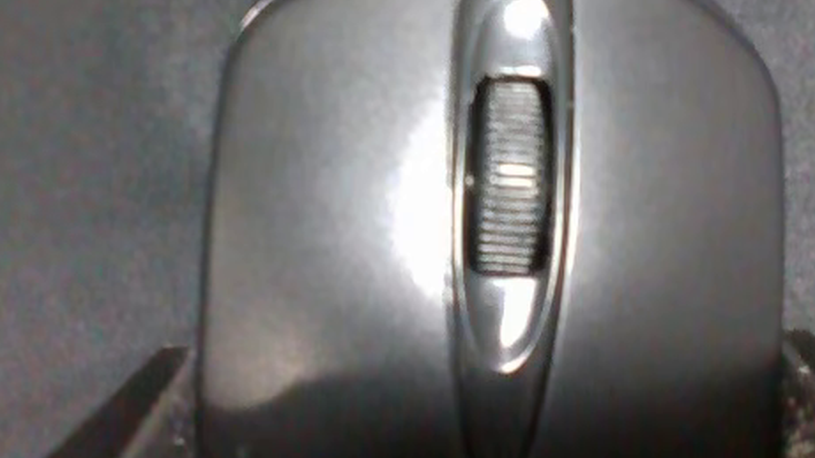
The distance between the lens and the scroll wheel near [510, 119] is 10.4 centimetres.
Along the camera's viewing axis, the black mouse near [495, 269] is 10.3 centimetres out.
Physically, the scroll wheel near [510, 119] is about 1.9 centimetres in length.
